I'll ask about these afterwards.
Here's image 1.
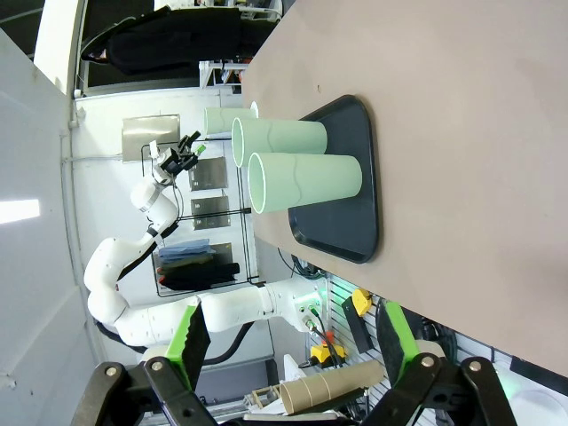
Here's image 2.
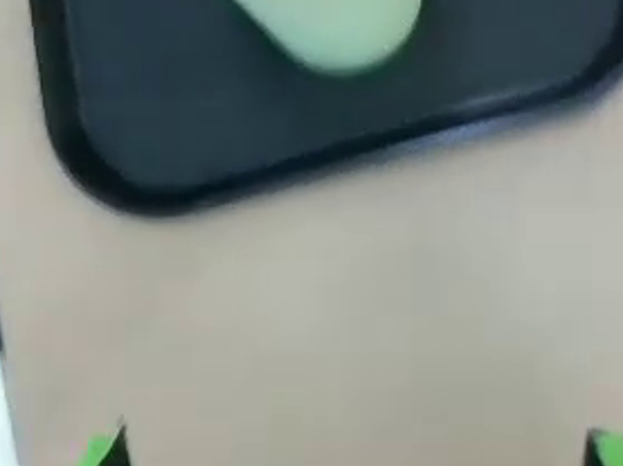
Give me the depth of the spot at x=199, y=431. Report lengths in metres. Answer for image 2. 0.33
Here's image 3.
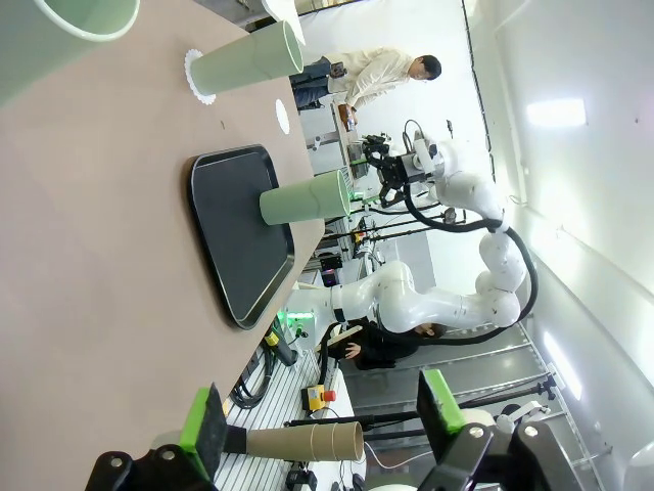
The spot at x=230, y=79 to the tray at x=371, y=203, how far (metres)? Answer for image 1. 3.69
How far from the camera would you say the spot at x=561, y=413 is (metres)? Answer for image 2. 0.30
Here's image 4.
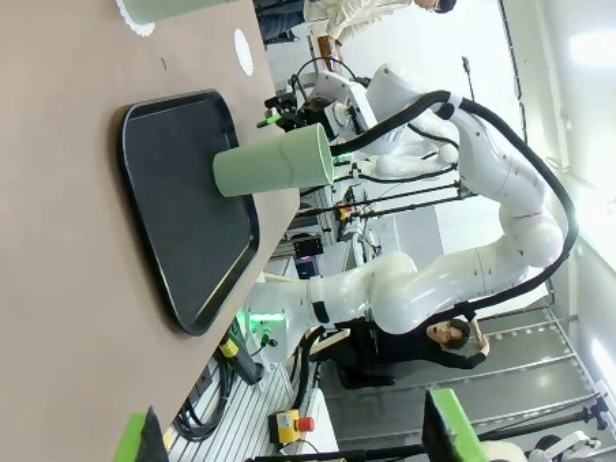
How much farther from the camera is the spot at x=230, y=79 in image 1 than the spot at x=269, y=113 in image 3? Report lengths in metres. 2.81
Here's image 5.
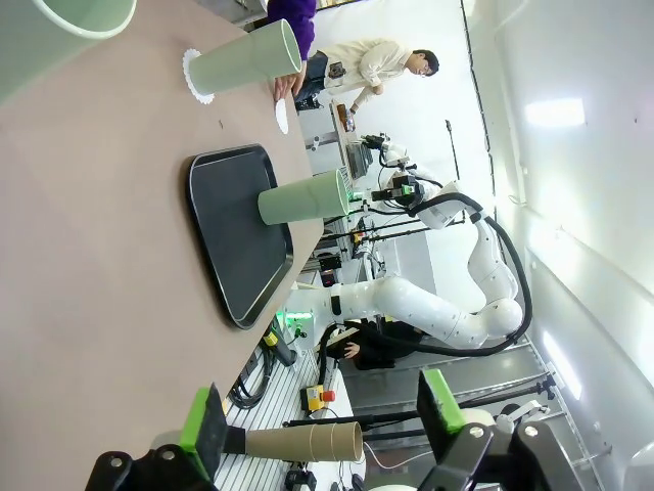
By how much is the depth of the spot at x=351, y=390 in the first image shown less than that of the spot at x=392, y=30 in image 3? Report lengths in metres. 2.27
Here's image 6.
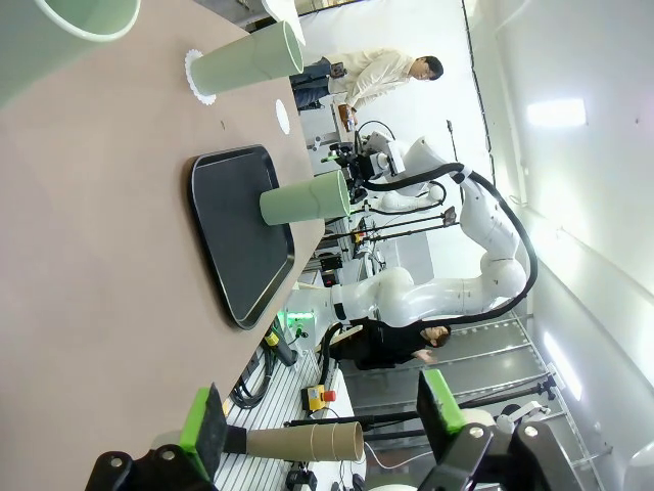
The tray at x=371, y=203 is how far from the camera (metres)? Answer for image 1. 0.46
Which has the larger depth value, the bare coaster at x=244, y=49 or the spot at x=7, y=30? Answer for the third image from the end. bare coaster at x=244, y=49
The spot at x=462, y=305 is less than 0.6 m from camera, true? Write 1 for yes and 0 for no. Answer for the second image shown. 1
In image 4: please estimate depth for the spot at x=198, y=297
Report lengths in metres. 0.57
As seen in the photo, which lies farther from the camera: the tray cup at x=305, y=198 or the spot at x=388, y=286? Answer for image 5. spot at x=388, y=286
